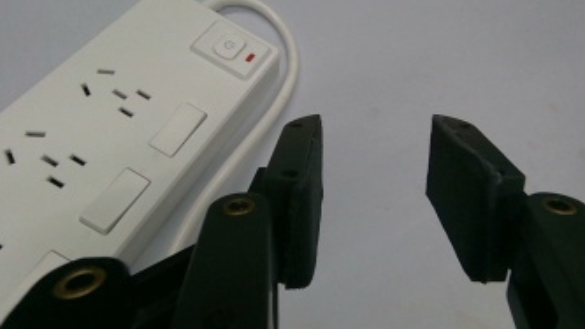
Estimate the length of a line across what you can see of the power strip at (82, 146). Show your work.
Real size ≈ 9.4 cm
Edge pixels: (35, 86), (153, 235)
Apparent size = sqrt((153 - 35)^2 + (235 - 86)^2) = 190 px
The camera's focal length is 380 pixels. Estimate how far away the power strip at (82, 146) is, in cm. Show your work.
Depth = focal length * real size / apparent size = 380 * 9.4 / 190 = 18.8 cm
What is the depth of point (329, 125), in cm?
24.4
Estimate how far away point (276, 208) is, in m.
0.079
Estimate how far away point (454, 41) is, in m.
0.306
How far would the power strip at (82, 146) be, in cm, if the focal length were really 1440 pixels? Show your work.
Depth = focal length * real size / apparent size = 1440 * 9.4 / 190 = 71.2 cm
